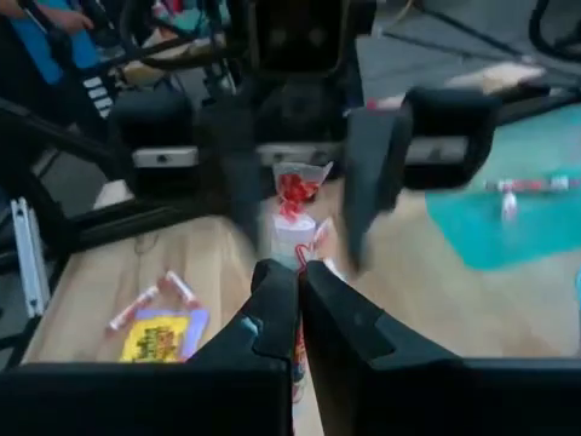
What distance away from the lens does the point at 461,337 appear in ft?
1.049

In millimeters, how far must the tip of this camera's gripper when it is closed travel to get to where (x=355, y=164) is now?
73

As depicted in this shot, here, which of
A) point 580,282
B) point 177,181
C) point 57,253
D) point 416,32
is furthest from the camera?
point 416,32

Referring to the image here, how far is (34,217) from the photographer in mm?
499

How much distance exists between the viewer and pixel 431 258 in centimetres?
38.9

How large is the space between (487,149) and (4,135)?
19.74 inches

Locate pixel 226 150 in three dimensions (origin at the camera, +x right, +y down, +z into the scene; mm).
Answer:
(-28, -30, 172)

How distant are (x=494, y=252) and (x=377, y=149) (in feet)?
0.859

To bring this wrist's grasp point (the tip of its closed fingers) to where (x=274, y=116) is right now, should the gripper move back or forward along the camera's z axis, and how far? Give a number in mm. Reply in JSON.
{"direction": "forward", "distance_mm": 86}

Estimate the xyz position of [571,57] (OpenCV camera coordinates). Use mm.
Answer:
(1597, -913, 2309)

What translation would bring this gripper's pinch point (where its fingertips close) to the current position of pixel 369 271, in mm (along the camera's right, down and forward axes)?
(74, 35, 285)

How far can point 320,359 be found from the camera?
0.084 metres

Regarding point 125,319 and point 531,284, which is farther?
point 125,319

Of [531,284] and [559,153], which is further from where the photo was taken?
[559,153]

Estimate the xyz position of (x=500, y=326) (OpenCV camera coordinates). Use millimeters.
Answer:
(166, 86, 320)

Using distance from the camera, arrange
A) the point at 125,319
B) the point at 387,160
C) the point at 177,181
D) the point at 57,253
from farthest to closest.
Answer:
the point at 57,253 > the point at 125,319 > the point at 177,181 > the point at 387,160

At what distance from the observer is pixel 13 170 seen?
46.7 centimetres

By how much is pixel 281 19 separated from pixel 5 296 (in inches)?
92.43

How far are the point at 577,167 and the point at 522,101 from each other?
0.488 ft

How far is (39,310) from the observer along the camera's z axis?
46.8 centimetres

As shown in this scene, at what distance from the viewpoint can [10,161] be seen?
1.510 ft

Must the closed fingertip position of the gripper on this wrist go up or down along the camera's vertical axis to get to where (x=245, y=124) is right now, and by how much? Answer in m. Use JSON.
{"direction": "up", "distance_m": 0.060}

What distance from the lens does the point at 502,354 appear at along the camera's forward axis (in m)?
0.303

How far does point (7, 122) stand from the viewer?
16.86 inches

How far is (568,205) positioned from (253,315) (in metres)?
0.428

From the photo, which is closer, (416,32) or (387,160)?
(387,160)

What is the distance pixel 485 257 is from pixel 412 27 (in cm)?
339.1
